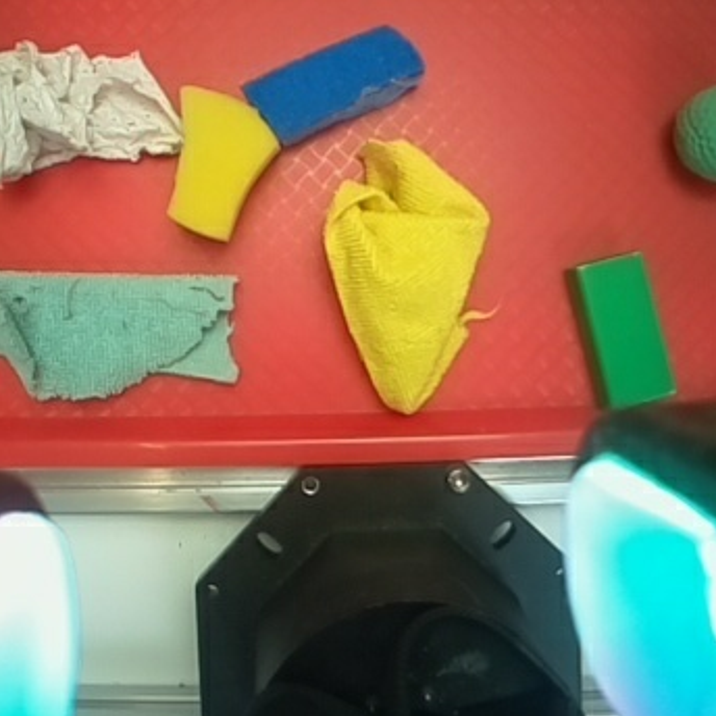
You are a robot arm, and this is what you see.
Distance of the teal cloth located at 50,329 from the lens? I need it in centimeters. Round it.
In this image, the depth of the teal cloth located at 50,329 is roughly 28 centimeters.

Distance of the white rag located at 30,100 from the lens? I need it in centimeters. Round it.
In this image, the depth of the white rag located at 30,100 is roughly 29 centimeters.

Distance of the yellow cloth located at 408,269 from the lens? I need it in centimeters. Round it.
In this image, the depth of the yellow cloth located at 408,269 is roughly 26 centimeters.

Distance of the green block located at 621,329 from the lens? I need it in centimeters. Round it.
In this image, the depth of the green block located at 621,329 is roughly 29 centimeters.

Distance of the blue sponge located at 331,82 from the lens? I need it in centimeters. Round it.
In this image, the depth of the blue sponge located at 331,82 is roughly 28 centimeters.

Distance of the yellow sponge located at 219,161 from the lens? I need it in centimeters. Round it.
In this image, the depth of the yellow sponge located at 219,161 is roughly 28 centimeters.

